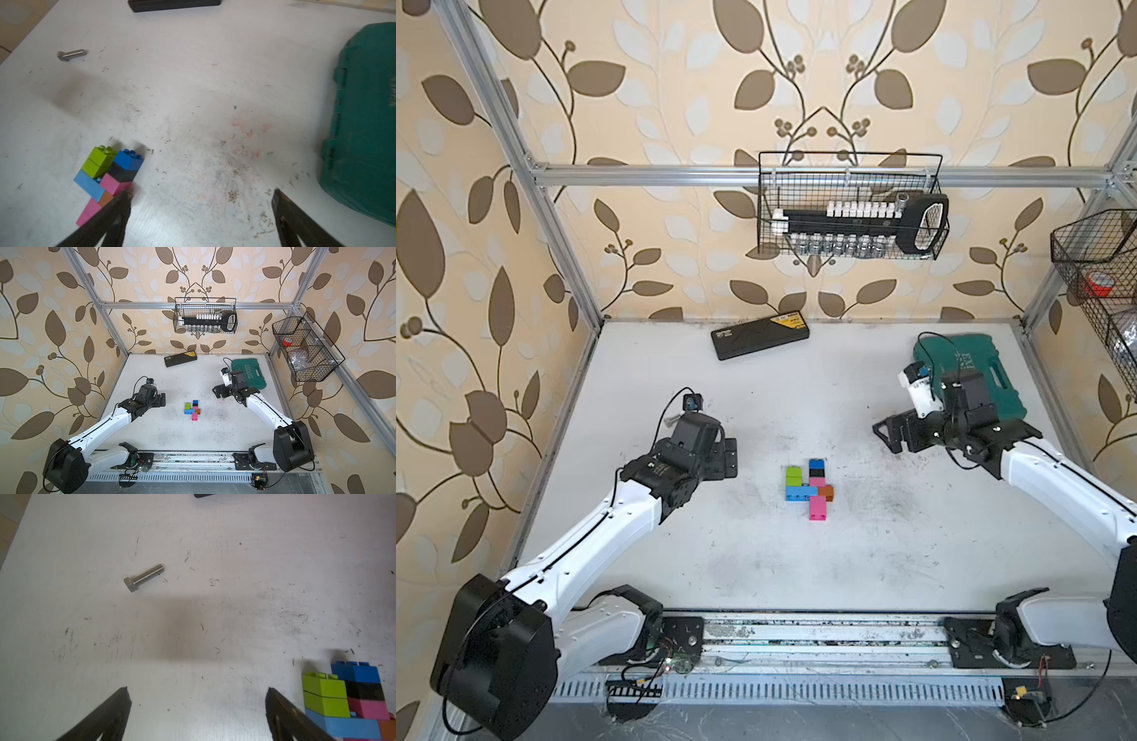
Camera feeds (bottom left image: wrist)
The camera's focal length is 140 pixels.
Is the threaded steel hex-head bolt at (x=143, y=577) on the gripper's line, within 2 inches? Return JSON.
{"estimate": false}

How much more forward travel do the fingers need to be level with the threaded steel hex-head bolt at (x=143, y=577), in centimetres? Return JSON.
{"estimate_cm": 16.8}

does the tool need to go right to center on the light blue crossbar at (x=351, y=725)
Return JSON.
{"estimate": true}

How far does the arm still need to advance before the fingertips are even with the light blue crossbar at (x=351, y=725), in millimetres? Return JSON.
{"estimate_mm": 29}

